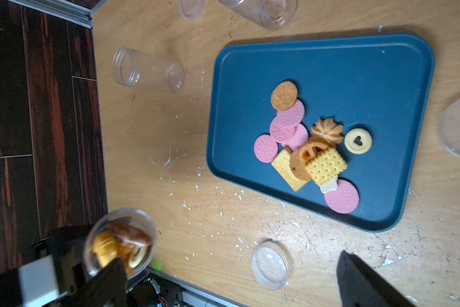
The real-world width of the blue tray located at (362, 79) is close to 0.31 metres.
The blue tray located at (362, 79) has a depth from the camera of 0.28 metres.
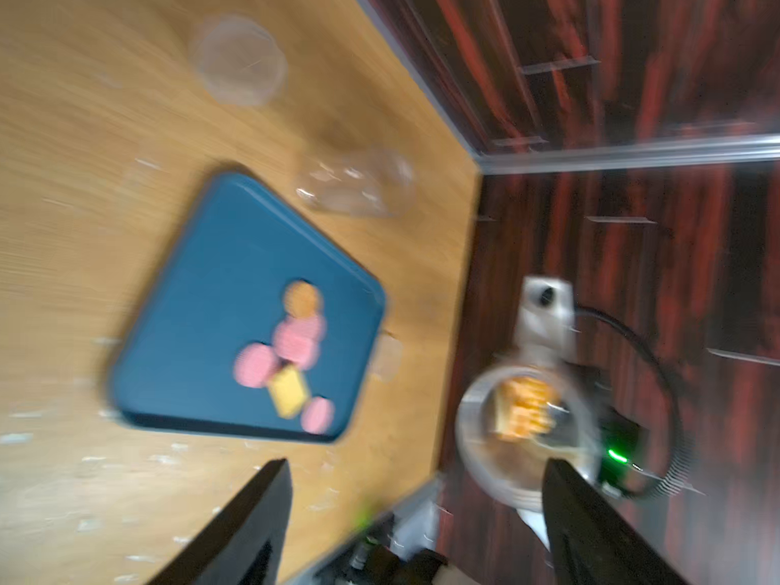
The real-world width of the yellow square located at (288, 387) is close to 0.04 metres.
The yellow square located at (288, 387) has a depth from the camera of 0.39 metres.
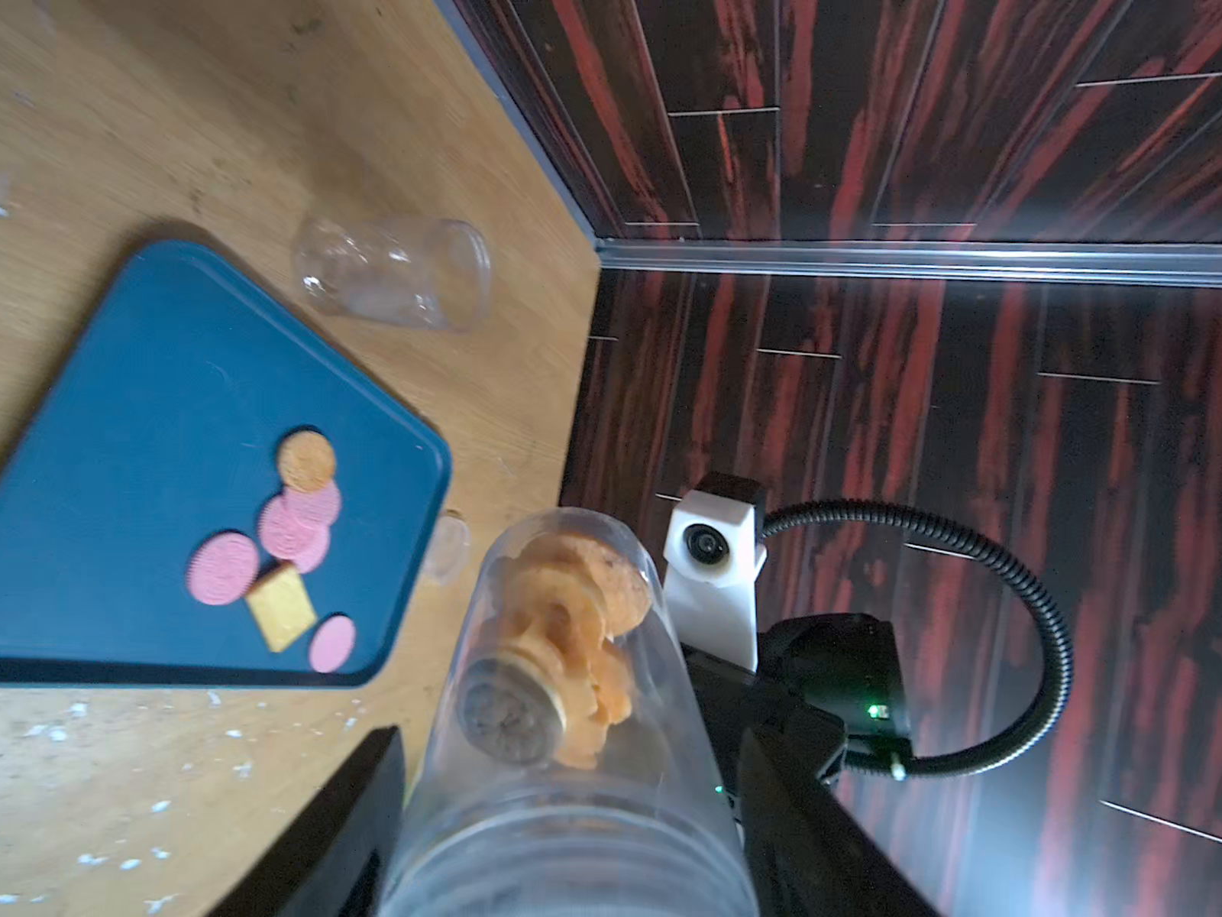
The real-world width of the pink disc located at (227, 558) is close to 0.04 metres.
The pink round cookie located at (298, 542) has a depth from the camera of 0.37 metres.
